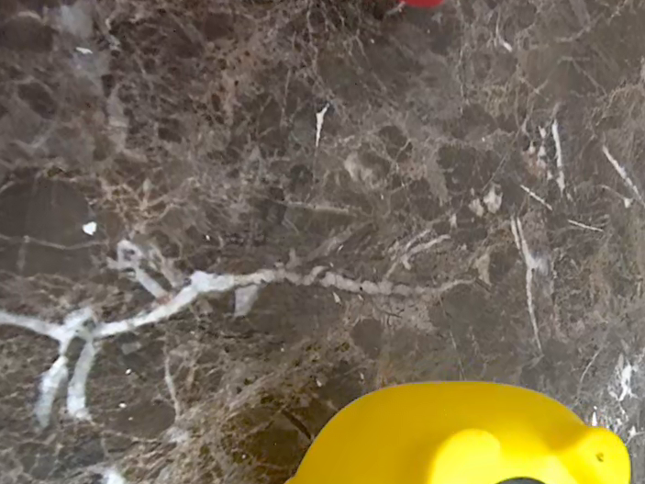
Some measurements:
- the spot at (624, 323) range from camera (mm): 388
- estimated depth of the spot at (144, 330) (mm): 209
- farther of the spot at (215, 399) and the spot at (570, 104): spot at (570, 104)
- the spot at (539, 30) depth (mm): 373
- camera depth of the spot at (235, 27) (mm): 250
